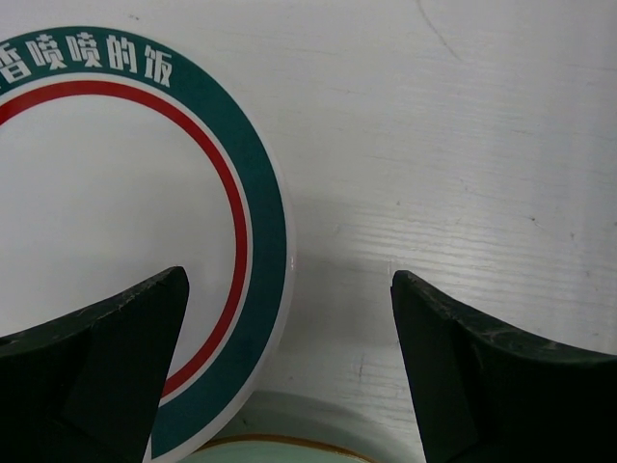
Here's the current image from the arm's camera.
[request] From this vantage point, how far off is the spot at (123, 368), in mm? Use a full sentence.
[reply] The spot at (123, 368) sits 99 millimeters from the camera.
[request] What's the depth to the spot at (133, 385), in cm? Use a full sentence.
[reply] From the lens, the spot at (133, 385) is about 10.4 centimeters away.
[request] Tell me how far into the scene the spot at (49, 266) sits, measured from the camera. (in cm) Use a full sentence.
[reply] The distance from the camera to the spot at (49, 266) is 18.6 centimeters.
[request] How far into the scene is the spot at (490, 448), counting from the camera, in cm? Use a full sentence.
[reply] Measured from the camera, the spot at (490, 448) is 7.4 centimeters away.
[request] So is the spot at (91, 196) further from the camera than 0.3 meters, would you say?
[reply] No.
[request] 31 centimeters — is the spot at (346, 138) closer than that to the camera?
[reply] Yes.
